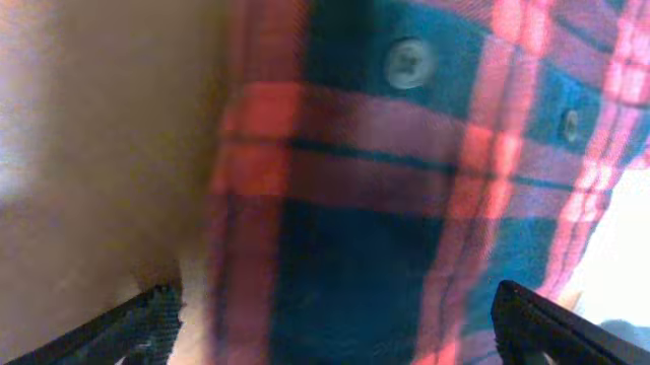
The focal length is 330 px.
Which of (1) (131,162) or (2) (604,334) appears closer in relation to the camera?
(2) (604,334)

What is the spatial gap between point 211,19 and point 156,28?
15 millimetres

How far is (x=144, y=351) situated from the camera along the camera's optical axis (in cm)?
8.2

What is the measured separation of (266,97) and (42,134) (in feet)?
0.18

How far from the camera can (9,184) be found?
7.2 centimetres

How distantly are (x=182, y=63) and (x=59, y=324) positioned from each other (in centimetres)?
7.4

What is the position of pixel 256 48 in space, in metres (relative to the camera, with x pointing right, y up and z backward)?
(-0.020, 0.039, -0.094)

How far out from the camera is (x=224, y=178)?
0.10m

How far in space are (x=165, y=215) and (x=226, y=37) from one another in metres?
0.05

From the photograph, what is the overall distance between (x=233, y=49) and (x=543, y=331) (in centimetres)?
10.7

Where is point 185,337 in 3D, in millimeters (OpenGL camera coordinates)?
(-44, -48, -102)

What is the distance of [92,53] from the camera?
77mm

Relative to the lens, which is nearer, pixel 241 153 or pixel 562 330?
pixel 562 330

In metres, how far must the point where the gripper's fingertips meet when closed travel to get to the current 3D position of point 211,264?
0.04

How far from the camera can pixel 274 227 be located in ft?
0.34

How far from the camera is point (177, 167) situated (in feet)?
0.30

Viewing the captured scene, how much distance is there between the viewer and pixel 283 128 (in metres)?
0.10

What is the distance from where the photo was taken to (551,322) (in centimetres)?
7.1

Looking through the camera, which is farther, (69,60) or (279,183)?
(279,183)

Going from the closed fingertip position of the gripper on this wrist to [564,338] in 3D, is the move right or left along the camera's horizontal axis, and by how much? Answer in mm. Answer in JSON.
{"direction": "right", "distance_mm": 50}

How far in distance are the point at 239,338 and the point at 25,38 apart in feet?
0.32

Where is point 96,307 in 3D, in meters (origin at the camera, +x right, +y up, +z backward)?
(-0.061, -0.033, -0.086)

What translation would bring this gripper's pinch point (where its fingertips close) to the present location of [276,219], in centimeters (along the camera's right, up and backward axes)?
(-1.5, 2.2, -0.7)

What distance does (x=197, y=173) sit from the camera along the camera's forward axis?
0.313ft
